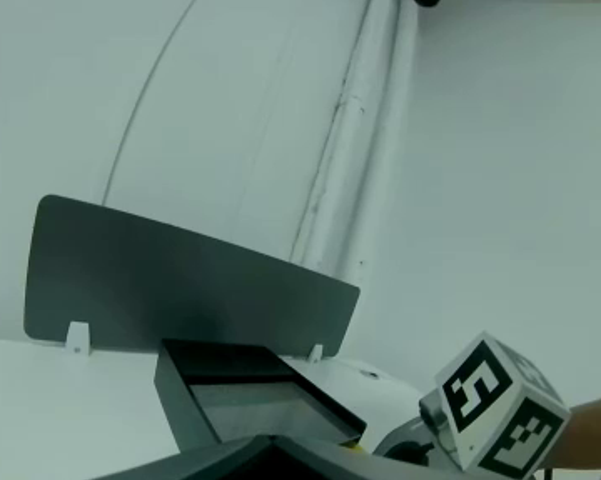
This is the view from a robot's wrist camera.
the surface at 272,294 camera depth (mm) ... 566
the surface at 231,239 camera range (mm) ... 633
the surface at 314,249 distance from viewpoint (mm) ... 695
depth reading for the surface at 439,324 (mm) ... 818
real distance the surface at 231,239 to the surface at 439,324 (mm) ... 758
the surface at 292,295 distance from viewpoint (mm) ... 607
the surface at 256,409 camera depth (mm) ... 249
